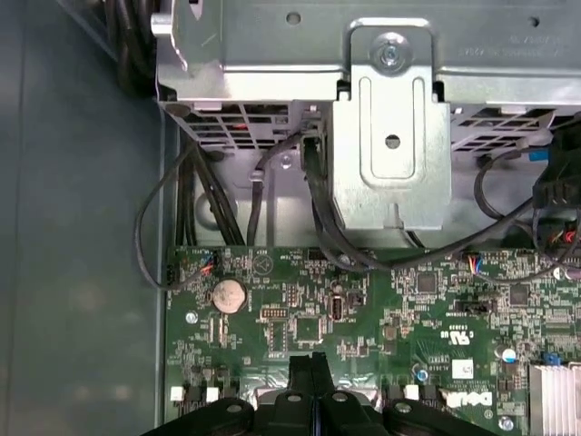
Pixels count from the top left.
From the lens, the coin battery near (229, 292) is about 218 mm away.
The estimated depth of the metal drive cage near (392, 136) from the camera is 148 mm.
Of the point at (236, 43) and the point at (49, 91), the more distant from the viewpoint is the point at (236, 43).
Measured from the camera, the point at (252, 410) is 102 mm away.
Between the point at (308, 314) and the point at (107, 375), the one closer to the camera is the point at (107, 375).
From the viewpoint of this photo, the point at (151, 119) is 204 mm away.
